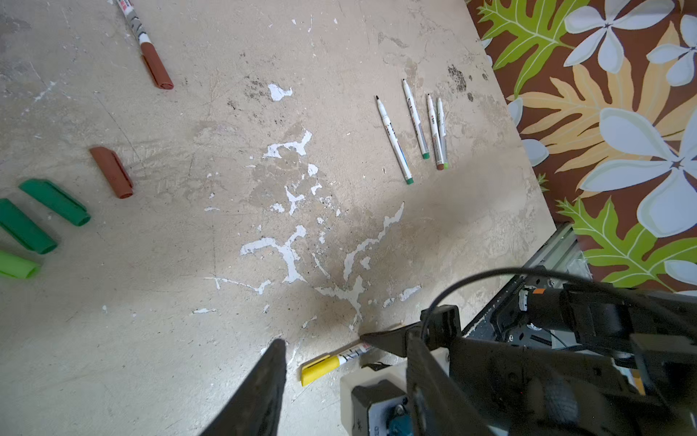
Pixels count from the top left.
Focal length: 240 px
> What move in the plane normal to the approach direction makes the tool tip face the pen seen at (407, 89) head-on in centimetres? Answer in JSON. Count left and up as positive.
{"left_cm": -10.6, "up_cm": 8.0}
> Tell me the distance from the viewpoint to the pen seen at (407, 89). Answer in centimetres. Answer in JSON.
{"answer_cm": 40.5}
